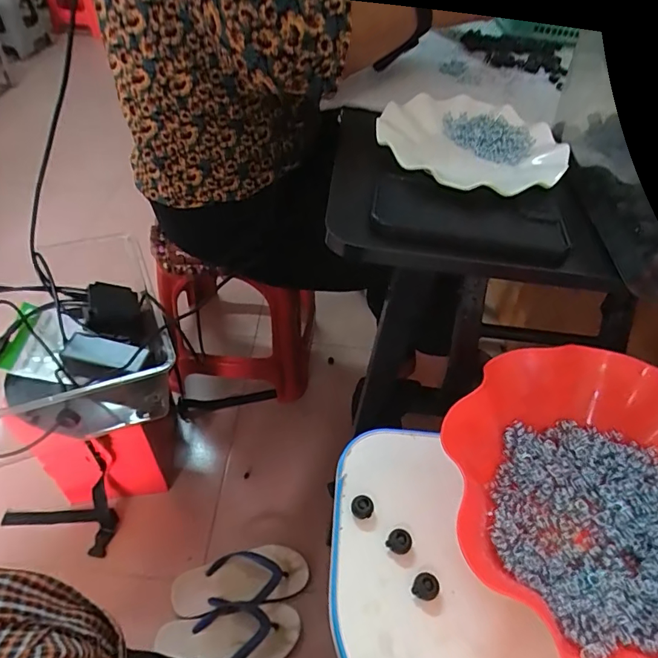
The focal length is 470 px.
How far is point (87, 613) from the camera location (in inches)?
11.76

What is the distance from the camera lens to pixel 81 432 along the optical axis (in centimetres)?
69.3

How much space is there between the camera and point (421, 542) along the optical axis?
1.063ft

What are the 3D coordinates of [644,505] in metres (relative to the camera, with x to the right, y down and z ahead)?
(0.224, 0.125, 0.336)

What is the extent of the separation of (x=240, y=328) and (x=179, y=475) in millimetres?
442

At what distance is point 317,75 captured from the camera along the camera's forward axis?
46.1 cm

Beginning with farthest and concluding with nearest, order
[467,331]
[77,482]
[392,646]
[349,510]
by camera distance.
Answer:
[77,482] → [467,331] → [349,510] → [392,646]

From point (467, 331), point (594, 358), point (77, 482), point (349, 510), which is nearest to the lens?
point (349, 510)

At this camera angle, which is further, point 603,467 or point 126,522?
point 126,522

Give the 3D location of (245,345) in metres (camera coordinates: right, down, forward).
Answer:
(-0.225, 0.043, 1.273)

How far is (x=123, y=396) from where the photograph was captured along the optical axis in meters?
0.730

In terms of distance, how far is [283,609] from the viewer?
2.775ft

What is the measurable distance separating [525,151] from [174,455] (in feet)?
3.032

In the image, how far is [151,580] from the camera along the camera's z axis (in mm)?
869

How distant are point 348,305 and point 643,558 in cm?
112.2

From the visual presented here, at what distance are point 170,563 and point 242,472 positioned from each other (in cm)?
21.6

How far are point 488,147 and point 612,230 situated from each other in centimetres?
15.5

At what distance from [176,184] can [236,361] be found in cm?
48.0

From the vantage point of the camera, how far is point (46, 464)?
863 mm

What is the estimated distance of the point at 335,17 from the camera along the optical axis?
43.7cm

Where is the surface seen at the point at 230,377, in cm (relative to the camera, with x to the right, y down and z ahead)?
(-22.4, 11.0, 108.2)

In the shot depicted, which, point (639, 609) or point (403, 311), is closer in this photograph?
point (639, 609)
